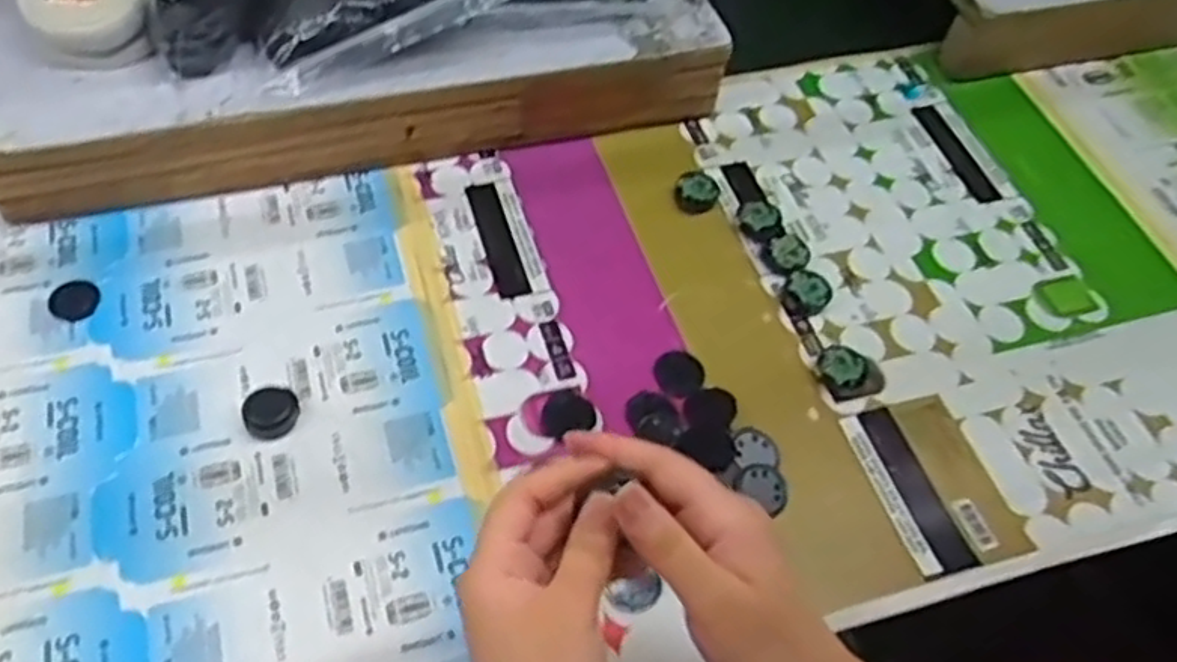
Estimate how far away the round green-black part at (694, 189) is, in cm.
61.7
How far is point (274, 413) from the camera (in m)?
0.49
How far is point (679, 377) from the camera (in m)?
0.53
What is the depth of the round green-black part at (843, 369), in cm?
53.8
